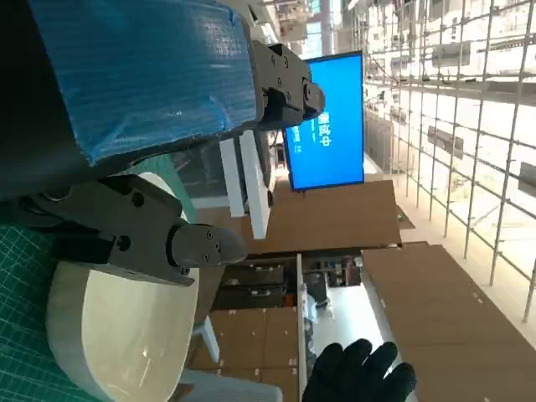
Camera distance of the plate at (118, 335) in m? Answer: ~0.4 m
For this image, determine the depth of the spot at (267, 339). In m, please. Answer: ~2.5 m
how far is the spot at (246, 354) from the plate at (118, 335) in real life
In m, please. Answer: ~2.2 m
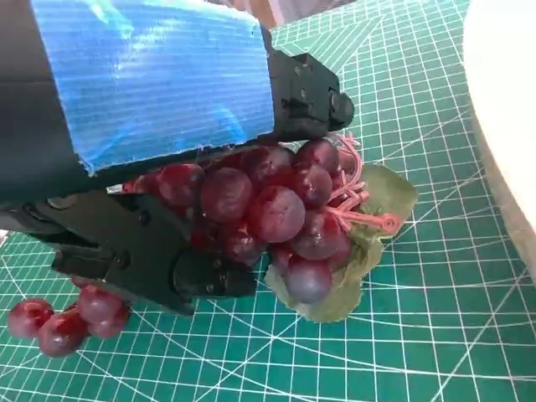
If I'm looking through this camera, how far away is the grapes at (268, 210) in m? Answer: ~0.1 m
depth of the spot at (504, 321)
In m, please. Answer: ~0.1 m
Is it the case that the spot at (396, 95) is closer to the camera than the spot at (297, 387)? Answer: no
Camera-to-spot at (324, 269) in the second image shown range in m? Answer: ~0.1 m
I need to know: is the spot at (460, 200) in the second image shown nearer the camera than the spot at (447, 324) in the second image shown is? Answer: no
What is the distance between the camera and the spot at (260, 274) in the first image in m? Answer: ~3.1 m
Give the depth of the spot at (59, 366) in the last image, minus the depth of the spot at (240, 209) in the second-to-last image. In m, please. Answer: -1.3 m
